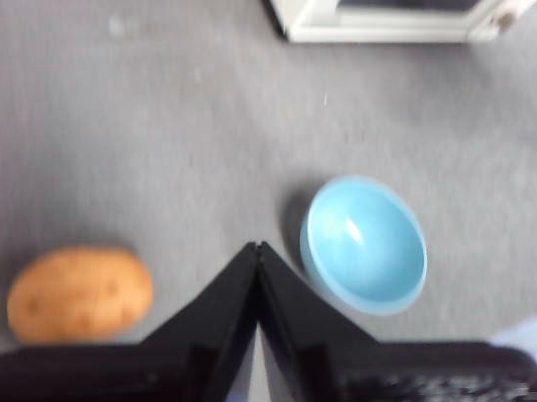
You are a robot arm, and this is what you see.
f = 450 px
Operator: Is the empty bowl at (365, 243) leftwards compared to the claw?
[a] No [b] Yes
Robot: a
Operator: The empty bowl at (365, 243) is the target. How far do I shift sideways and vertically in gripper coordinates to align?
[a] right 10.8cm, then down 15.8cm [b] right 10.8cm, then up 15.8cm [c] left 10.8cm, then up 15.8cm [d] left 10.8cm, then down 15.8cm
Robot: a
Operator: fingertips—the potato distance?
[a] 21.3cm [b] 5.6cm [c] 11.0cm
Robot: a
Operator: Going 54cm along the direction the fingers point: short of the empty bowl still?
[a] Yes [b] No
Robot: b
